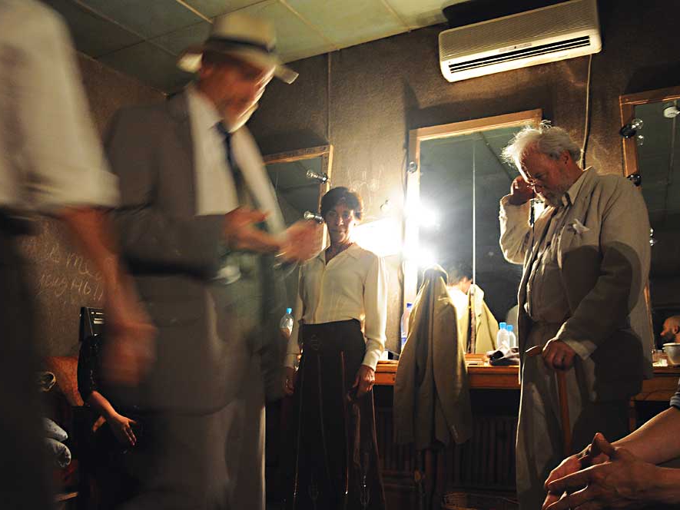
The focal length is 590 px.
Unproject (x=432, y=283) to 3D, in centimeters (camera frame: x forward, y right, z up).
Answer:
(322, 50, -15)

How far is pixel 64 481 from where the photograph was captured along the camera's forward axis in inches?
113

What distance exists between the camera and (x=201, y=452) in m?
1.29

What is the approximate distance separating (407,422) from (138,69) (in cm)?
361

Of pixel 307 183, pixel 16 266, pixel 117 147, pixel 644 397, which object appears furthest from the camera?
pixel 307 183

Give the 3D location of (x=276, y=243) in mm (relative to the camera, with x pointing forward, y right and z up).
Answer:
(1477, -158, 28)

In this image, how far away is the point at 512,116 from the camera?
12.4 feet

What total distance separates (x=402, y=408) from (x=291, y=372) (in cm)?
65

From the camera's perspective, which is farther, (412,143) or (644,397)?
(412,143)

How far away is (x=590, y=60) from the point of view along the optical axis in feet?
11.9

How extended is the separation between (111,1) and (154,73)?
3.13 feet

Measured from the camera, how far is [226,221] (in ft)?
4.47

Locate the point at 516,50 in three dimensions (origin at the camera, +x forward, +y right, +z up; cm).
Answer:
(370, 110, 127)

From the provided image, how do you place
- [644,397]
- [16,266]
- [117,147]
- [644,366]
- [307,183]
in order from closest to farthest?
[16,266] → [117,147] → [644,366] → [644,397] → [307,183]

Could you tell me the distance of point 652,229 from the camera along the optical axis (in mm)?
3371

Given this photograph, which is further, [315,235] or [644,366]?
[644,366]

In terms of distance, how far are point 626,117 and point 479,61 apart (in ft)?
3.14

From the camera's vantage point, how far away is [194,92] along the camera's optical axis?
160cm

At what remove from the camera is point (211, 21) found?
13.9 ft

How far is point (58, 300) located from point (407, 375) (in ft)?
8.73

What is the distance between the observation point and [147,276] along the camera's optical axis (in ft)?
4.25

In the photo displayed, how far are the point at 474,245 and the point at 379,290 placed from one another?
0.99 meters
